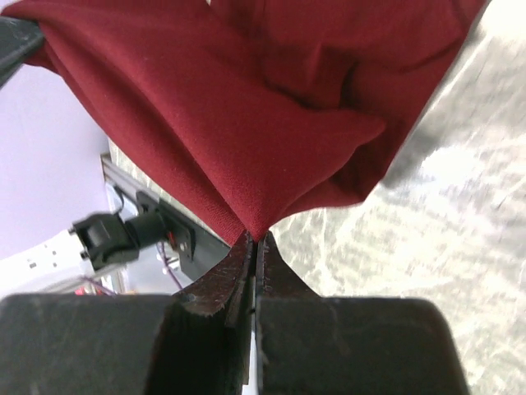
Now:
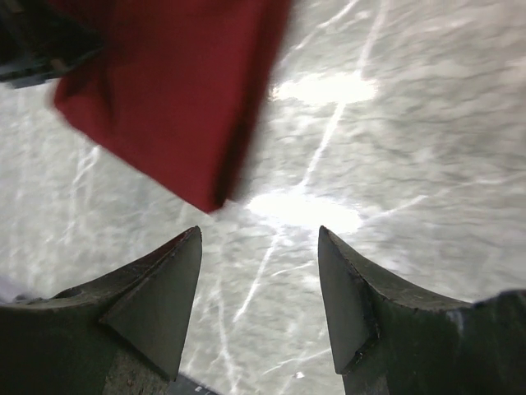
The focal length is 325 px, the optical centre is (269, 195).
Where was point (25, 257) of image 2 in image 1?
hidden
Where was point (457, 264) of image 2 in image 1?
out of view
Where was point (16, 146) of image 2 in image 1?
hidden
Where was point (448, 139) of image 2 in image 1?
out of view
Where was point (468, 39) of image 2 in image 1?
out of view
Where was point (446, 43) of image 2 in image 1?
out of view
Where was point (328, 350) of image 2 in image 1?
[443, 281]
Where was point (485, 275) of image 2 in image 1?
out of view
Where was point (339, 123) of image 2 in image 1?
out of view
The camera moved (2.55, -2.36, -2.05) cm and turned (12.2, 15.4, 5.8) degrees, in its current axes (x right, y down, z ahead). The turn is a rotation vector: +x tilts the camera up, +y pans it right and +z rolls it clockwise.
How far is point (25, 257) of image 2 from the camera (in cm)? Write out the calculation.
In image 1: hidden, so can't triangulate
Estimated depth ≈ 54.1 cm
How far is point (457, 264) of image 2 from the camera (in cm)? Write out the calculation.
In image 1: out of view, so can't triangulate
Estimated depth ≈ 22.6 cm
